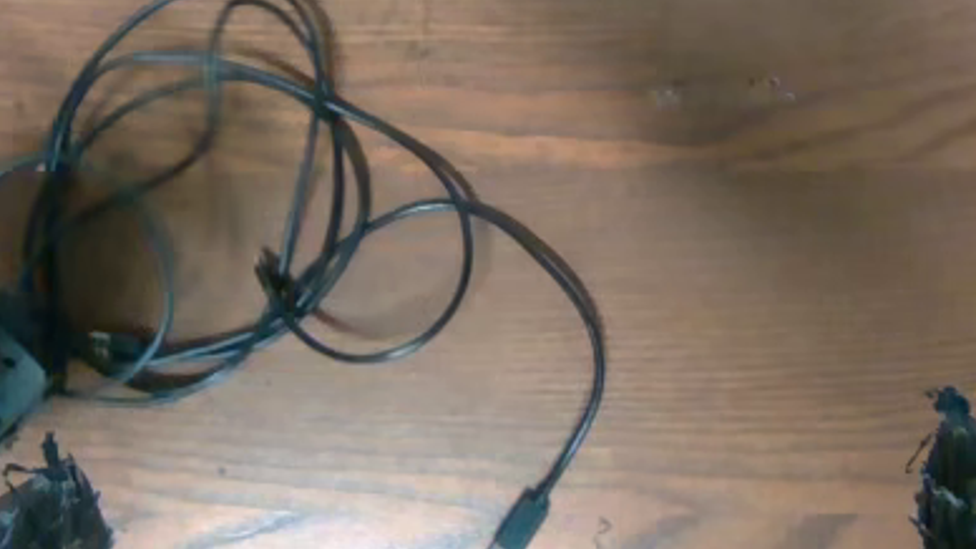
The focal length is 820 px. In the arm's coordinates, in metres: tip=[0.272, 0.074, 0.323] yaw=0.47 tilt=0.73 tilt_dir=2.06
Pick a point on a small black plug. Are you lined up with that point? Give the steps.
Small black plug: pixel (521, 525)
Spot straight below the gripper: (502, 479)
Offset right in the picture ≈ 0.010 m
Offset up in the picture ≈ -0.021 m
Picture right, in the arm's axes = (cos(yaw), sin(yaw)) = (cos(0.47), sin(0.47)) = (0.892, 0.453)
Picture up, in the arm's axes = (-sin(yaw), cos(yaw)) = (-0.453, 0.892)
Move = offset right × picture right + offset up × picture up = 0.010 × (0.892, 0.453) + (-0.021) × (-0.453, 0.892) = (0.018, -0.014) m
New position = tip + move = (0.272, 0.074) + (0.018, -0.014) = (0.290, 0.060) m
Distance to move = √(0.018² + (-0.014)²) = 0.023 m
Lined up (within 0.02 m)? 0.023 ≥ 0.02, so no
